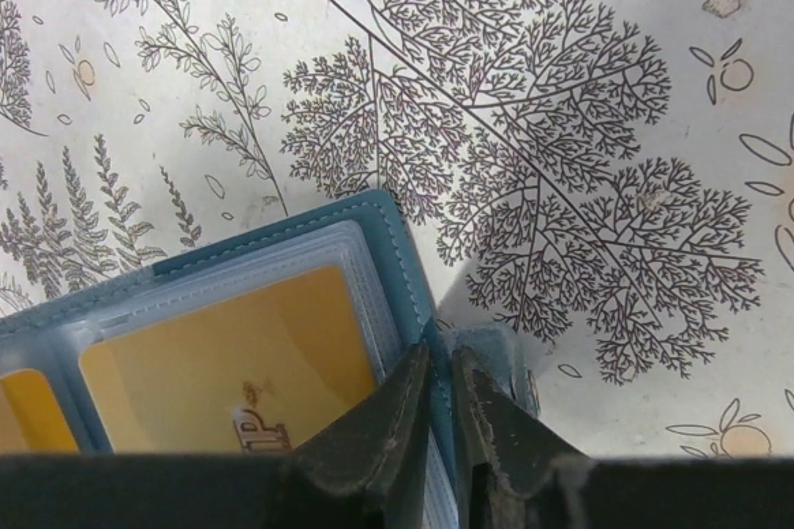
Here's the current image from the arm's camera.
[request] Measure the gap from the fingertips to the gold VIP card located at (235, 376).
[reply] 5.0 cm
